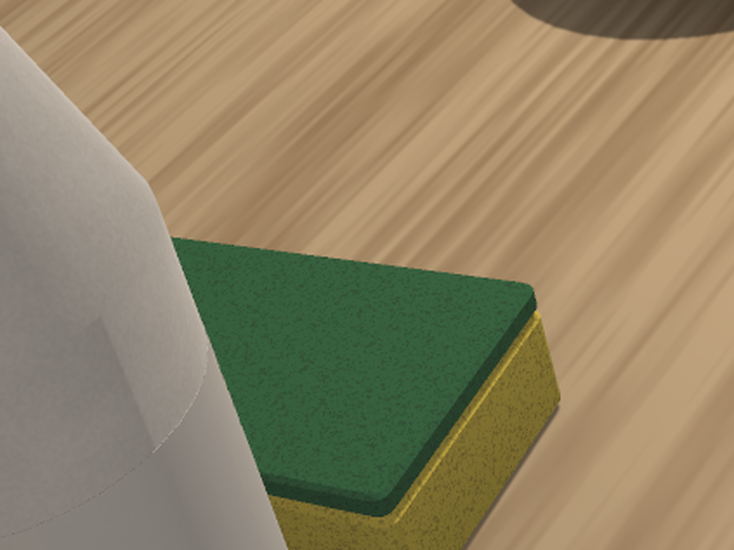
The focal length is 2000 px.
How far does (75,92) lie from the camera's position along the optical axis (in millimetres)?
615

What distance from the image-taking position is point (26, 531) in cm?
26.0

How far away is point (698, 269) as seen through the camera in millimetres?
462

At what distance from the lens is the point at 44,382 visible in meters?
0.251

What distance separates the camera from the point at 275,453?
394 mm

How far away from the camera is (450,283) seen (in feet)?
1.397

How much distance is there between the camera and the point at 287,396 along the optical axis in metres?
0.408

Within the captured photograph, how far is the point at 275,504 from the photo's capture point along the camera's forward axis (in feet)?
1.292

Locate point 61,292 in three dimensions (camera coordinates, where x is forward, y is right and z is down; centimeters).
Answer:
(25.1, -3.8, 0.2)

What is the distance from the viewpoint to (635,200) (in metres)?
0.491
